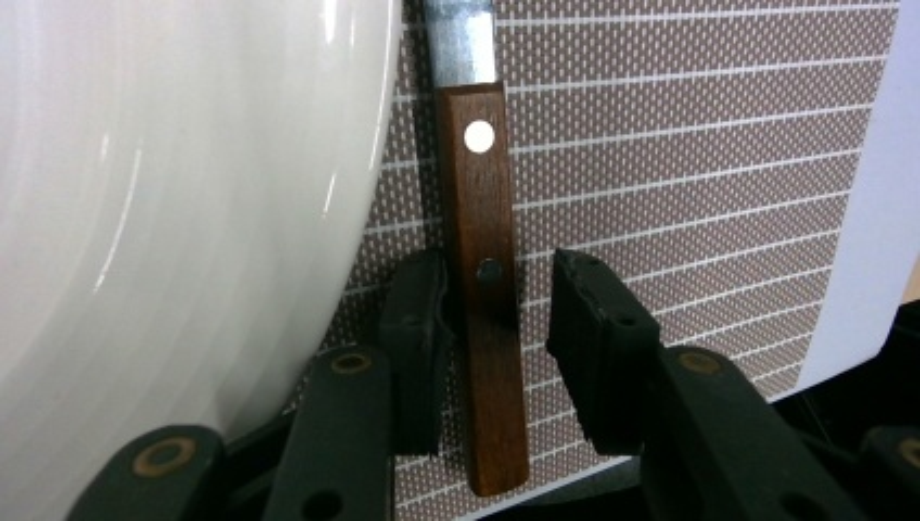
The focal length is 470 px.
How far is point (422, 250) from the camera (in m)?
0.104
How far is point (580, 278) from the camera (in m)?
0.086
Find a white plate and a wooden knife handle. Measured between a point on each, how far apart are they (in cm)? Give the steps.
White plate: at (196, 111), depth ≈ 5.8 cm
Wooden knife handle: at (474, 168), depth ≈ 9.1 cm
Difference in the image plane ≈ 3.6 cm
Depth difference = 9.1 - 5.8 = 3.3 cm
Distance = √(difference in the image plane² + depth difference²) = √(3.6² + 3.3²) = 4.9 cm
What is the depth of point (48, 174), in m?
0.062
